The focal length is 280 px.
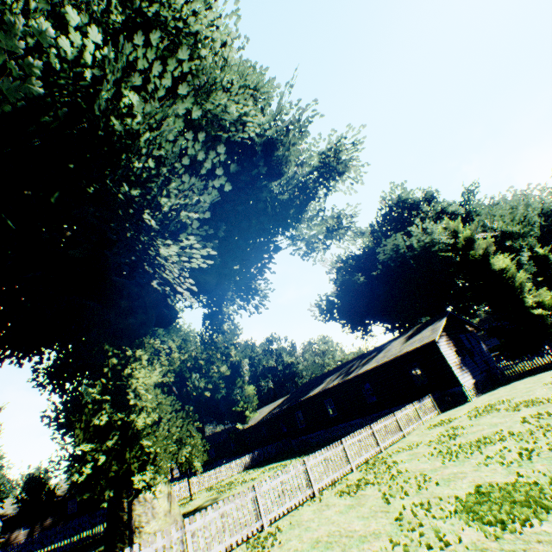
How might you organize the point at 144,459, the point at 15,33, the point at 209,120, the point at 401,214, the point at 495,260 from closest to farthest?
1. the point at 15,33
2. the point at 144,459
3. the point at 209,120
4. the point at 495,260
5. the point at 401,214

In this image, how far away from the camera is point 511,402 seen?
14156 mm

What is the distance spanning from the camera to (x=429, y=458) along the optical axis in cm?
1005

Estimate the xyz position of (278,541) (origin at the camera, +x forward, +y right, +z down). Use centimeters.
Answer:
(780, 6, 750)

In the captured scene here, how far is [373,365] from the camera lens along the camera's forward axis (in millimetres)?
23797

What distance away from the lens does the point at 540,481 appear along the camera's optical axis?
5.63 metres

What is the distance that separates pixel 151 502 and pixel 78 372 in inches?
588

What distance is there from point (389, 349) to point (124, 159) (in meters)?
24.4

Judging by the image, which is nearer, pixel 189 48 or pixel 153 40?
pixel 153 40

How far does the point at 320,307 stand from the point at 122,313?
27.2 meters

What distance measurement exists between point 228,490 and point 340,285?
26.4m

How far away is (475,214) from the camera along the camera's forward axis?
43.0 metres

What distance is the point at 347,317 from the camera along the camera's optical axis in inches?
1511

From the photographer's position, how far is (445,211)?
4031 cm

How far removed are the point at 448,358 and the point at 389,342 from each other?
282 inches

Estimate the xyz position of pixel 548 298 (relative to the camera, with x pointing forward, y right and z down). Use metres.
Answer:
(24.70, 24.36, 2.05)

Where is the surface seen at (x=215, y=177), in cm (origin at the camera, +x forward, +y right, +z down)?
(1959, -432, -701)

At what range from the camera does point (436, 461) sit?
9.40m

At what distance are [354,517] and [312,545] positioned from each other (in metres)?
1.43

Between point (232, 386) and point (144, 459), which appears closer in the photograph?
point (144, 459)

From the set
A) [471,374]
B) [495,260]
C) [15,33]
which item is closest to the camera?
[15,33]

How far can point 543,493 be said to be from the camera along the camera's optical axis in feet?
17.2
